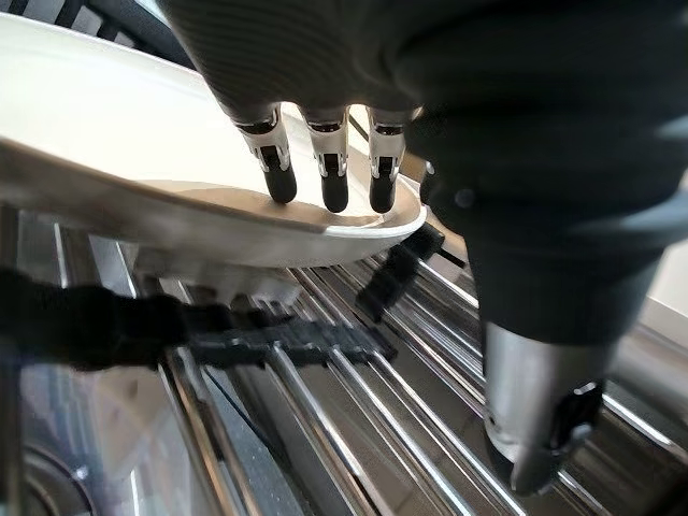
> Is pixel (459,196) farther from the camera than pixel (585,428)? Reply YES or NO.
NO
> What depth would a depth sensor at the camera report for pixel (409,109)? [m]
~0.094 m
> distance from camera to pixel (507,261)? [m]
~0.069 m
